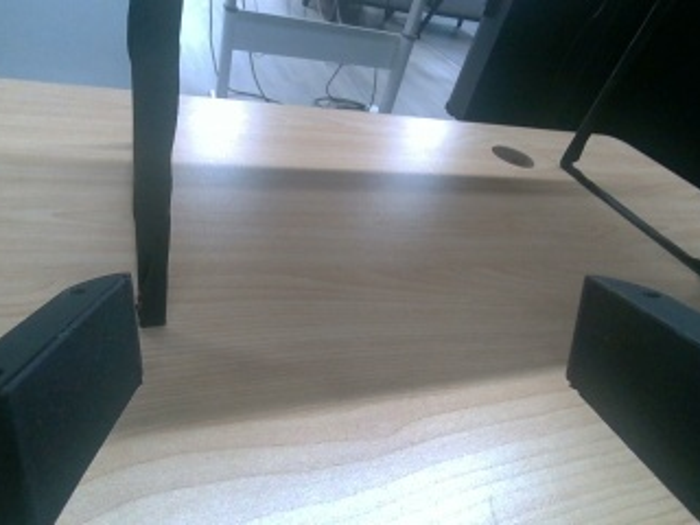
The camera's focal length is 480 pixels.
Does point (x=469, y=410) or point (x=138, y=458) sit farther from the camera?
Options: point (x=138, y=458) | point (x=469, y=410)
point (x=469, y=410)

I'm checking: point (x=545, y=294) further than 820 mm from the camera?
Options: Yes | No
No

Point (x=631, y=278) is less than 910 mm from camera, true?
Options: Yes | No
Yes

